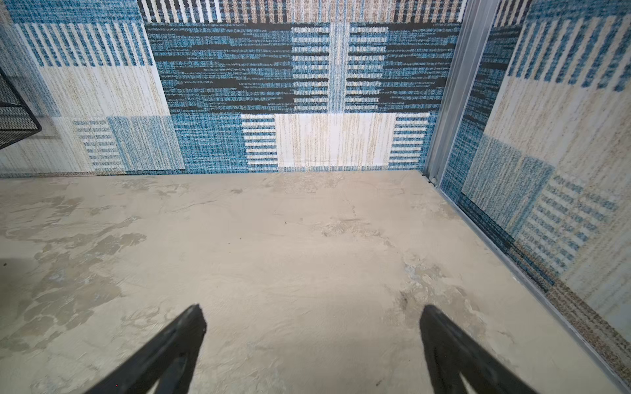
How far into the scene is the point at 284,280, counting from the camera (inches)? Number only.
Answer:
10
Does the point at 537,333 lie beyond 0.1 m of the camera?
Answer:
Yes
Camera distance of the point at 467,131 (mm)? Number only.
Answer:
424
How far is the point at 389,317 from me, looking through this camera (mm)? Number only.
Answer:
223
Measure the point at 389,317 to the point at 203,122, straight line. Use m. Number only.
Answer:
0.46
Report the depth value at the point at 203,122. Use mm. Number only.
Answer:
463
